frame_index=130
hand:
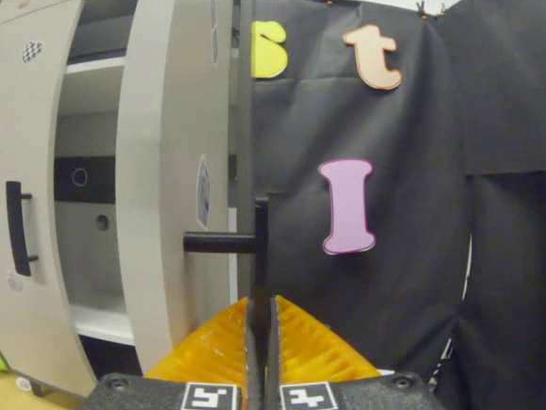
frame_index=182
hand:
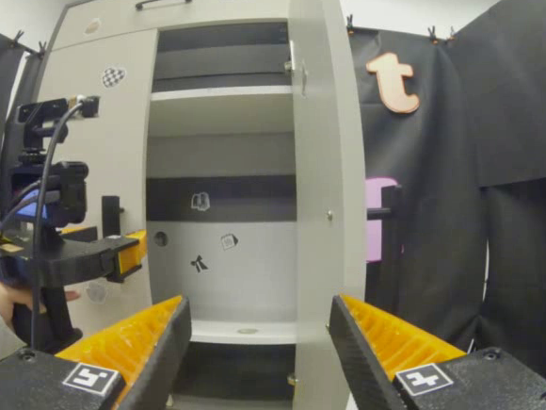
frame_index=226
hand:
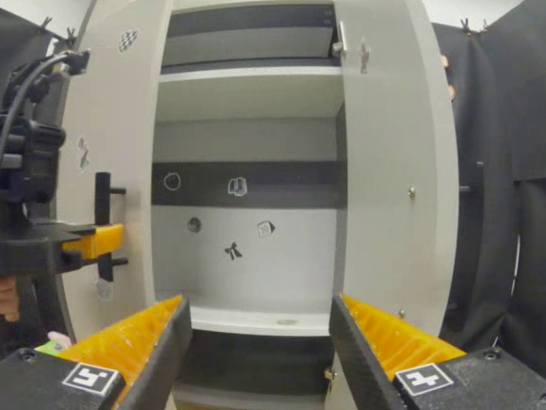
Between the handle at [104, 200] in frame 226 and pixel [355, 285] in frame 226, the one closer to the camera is the handle at [104, 200] in frame 226.
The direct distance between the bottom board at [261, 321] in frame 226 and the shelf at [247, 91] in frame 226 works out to 45.3 centimeters.
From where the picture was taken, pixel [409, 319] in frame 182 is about 96.8 centimeters away.
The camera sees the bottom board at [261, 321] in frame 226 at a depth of 48.7 centimeters.
